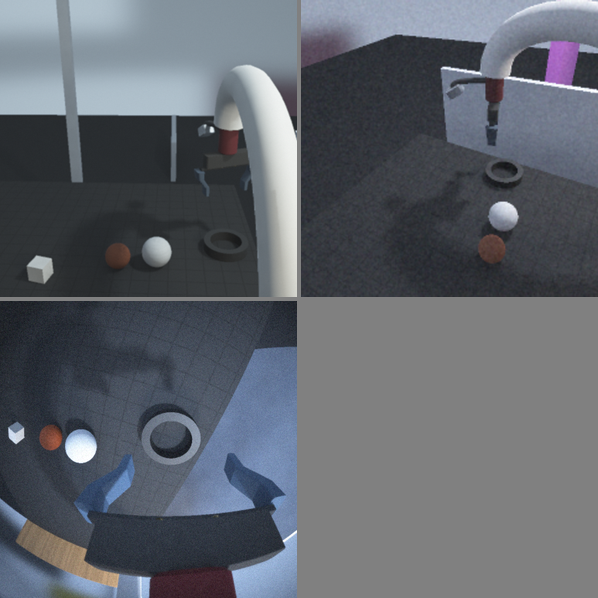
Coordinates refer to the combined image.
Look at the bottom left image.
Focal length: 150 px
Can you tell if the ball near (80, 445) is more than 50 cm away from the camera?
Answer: No
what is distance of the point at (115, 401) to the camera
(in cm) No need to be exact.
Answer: ~26 cm
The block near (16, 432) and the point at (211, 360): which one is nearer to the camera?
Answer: The point at (211, 360)
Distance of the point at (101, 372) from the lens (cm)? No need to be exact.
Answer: ~23 cm
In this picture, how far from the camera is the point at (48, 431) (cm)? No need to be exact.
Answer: ~26 cm
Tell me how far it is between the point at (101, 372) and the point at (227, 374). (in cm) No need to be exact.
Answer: ~22 cm
